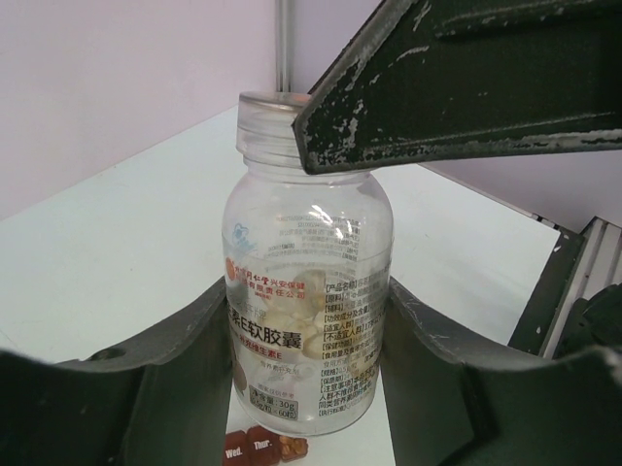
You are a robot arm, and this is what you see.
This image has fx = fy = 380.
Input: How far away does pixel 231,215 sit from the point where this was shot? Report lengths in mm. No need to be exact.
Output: The camera is 110mm from pixel 231,215.
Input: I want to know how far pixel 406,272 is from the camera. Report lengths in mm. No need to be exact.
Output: I'd say 580mm.
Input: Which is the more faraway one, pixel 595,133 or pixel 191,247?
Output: Farther: pixel 191,247
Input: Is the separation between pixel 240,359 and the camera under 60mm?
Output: Nope
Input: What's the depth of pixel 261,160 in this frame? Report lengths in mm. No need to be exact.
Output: The camera is 102mm from pixel 261,160.
